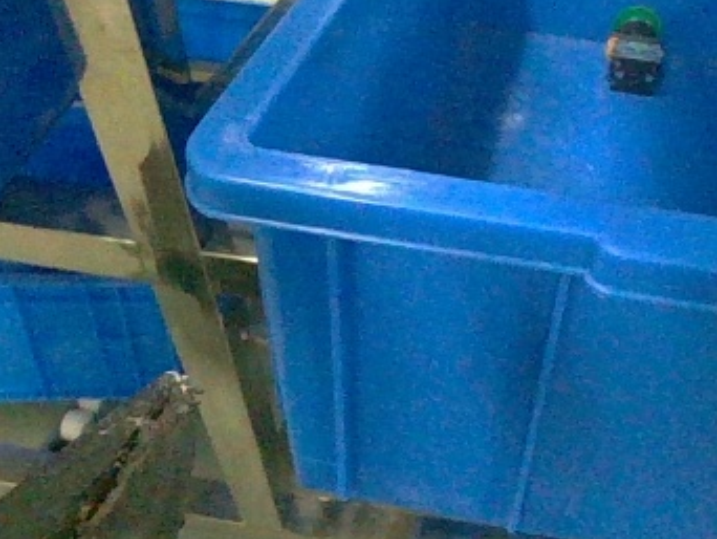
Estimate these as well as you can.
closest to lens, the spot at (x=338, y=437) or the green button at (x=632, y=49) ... The spot at (x=338, y=437)
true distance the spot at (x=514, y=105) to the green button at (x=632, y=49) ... 9.9 cm
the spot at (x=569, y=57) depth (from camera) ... 63.8 cm
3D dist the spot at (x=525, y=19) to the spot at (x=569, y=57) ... 5.3 cm
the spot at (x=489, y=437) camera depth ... 29.1 cm
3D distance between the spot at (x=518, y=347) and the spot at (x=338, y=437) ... 8.6 cm
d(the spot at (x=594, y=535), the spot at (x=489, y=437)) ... 7.0 cm
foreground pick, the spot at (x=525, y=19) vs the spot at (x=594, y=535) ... The spot at (x=594, y=535)
